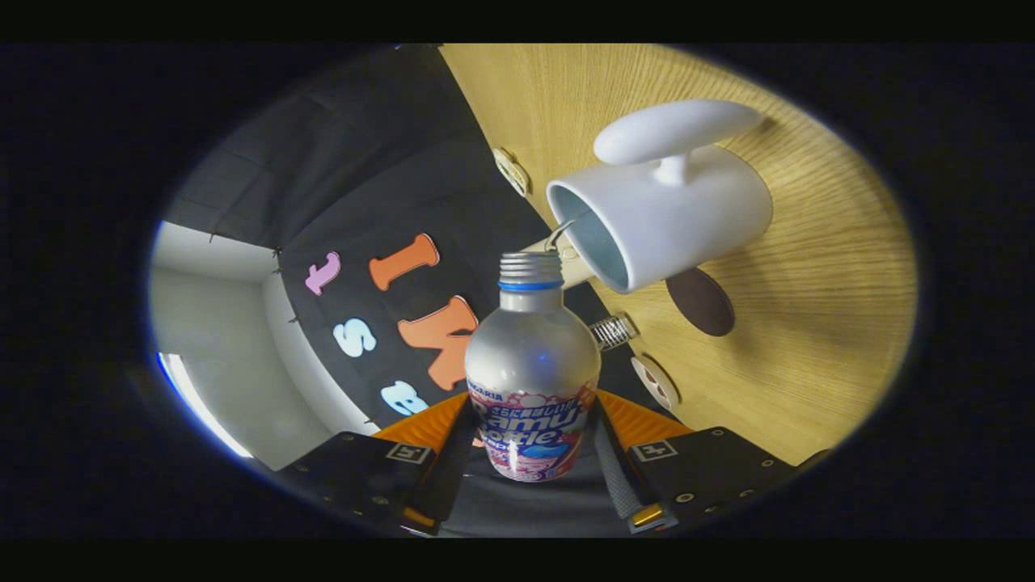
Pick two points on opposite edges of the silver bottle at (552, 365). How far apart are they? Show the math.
Physical size ~ 5.8 cm
Edges: (466, 370), (600, 363)
Size in pixels = sqrt((600 - 466)**2 + (370 - 363)**2) = 134 px
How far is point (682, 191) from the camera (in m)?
0.063
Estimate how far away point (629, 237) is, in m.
0.069
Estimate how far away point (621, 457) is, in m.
0.073
